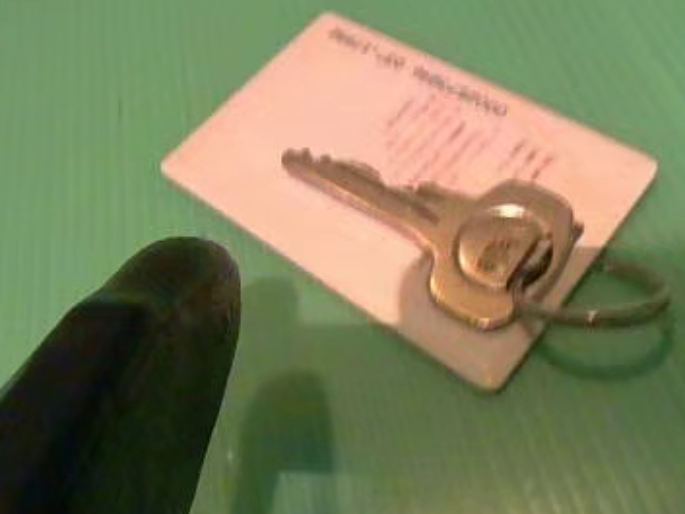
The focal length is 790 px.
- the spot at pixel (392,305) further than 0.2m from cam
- no
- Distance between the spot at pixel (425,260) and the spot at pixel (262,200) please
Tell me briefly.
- I get 0.035m.
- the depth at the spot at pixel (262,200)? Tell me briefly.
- 0.150m, roughly.
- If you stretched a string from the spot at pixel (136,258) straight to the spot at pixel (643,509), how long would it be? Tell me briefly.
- The distance is about 0.075m.
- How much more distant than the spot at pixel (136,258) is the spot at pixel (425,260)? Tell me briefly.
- By about 0.038m.
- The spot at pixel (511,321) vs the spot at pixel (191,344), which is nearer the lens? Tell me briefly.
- The spot at pixel (191,344).
